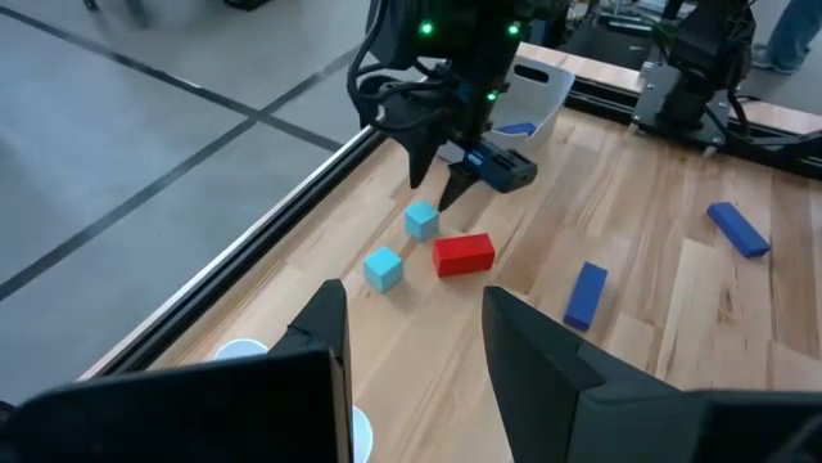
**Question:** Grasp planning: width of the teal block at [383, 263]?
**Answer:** 40 millimetres

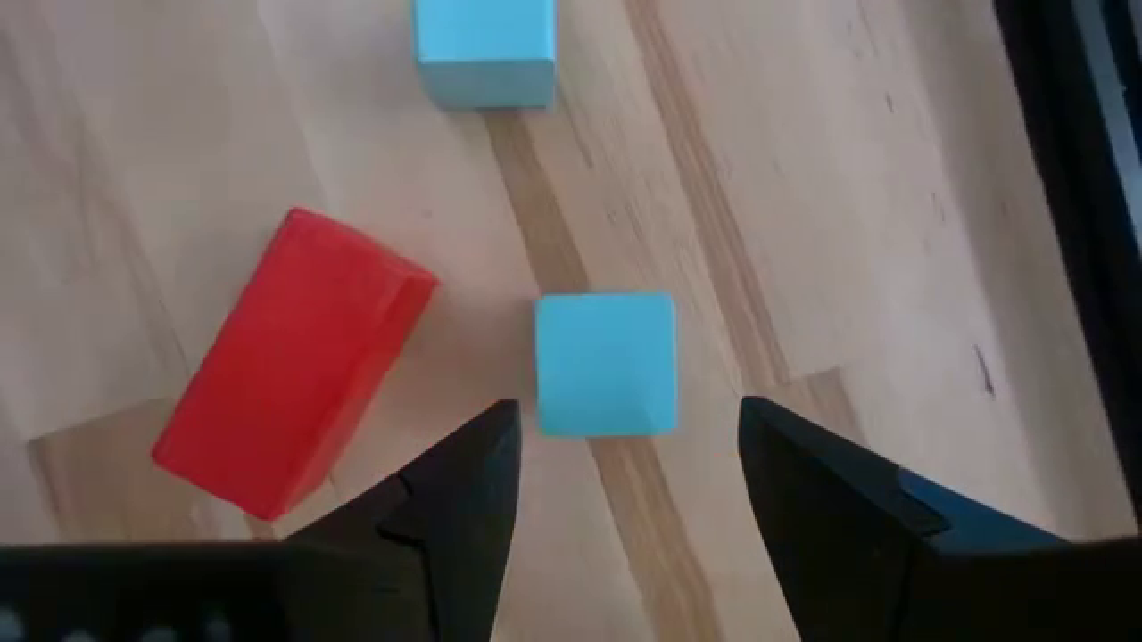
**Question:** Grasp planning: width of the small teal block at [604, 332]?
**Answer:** 29 millimetres

